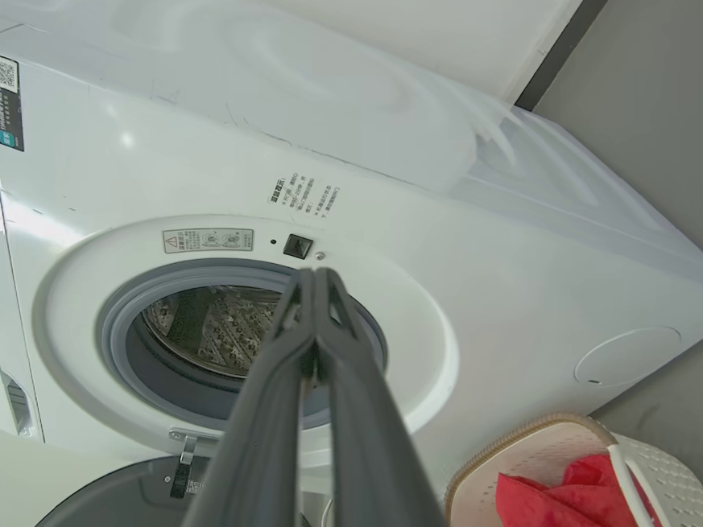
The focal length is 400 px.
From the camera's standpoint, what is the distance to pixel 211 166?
0.28 meters

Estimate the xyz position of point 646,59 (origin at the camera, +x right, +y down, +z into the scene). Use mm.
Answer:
(468, -324, 653)

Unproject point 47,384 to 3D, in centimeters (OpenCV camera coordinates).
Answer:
(-37.7, 15.2, 45.1)

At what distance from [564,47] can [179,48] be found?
79.8cm

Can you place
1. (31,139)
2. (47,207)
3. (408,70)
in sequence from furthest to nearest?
(408,70)
(47,207)
(31,139)

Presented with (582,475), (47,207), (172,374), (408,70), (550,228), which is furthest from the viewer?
(408,70)

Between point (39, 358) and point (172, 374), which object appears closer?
point (39, 358)

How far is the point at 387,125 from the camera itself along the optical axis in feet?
1.25

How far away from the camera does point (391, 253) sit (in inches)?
13.45

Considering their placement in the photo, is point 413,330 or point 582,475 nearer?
point 413,330

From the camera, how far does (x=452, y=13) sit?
753mm

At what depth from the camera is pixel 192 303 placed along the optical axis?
71.2 centimetres

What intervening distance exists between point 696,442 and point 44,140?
2.272 ft

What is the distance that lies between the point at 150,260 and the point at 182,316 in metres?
0.34

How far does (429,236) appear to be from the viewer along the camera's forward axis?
1.092 ft

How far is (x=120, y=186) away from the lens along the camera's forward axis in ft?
0.92

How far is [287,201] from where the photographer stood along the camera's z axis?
0.982ft

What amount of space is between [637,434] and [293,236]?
1.634 feet

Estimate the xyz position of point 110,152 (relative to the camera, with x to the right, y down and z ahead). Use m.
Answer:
(-0.171, -0.079, 0.262)

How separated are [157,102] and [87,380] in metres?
0.41

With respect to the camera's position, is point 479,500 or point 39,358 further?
point 479,500

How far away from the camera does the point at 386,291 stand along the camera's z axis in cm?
40.0

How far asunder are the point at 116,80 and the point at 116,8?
6.08 inches
